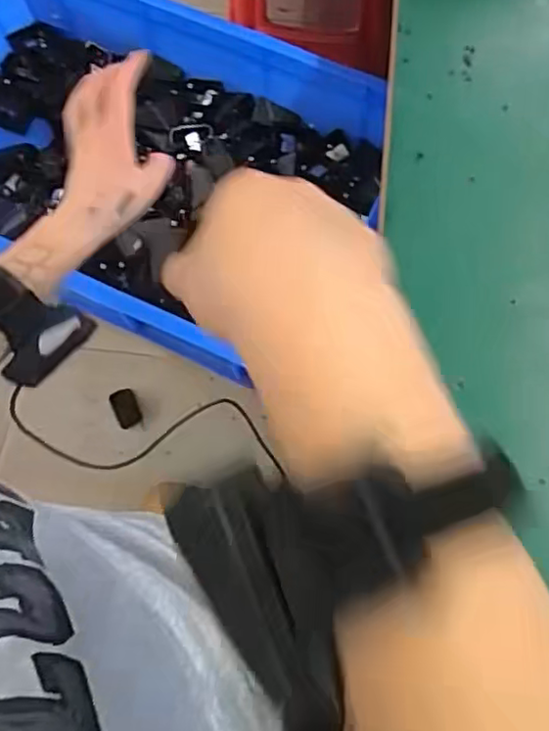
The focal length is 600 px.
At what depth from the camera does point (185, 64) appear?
812 mm

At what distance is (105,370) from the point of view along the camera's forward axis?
3.818ft

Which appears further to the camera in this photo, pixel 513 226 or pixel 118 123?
pixel 118 123

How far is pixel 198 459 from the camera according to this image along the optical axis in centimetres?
113.2

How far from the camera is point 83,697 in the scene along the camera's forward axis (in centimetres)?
25.4

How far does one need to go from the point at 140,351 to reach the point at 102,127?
700 mm

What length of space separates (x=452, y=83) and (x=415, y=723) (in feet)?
1.557

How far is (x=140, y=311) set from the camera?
61.9 centimetres

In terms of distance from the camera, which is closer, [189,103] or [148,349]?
[189,103]

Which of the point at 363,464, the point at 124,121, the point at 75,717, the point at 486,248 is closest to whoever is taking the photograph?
the point at 363,464

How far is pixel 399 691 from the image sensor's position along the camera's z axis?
0.476 ft

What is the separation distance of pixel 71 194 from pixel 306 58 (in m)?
0.389

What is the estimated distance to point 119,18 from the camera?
79.4cm

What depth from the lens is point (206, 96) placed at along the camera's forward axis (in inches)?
32.89

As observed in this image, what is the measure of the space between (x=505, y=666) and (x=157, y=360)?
1.059 m

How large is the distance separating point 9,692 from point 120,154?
392 mm

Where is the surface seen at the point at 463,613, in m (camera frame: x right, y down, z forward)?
(0.043, 0.055, 0.144)

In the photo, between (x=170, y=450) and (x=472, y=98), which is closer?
(x=472, y=98)

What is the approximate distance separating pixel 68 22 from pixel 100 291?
50.2 cm

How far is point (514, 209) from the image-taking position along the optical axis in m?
0.439

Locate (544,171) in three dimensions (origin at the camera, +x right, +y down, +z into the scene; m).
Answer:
(0.213, -0.153, 0.444)

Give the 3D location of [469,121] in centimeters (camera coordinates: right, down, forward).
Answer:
(16.0, -20.1, 46.2)

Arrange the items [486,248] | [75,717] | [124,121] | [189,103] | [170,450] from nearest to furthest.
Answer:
[75,717] → [486,248] → [124,121] → [189,103] → [170,450]
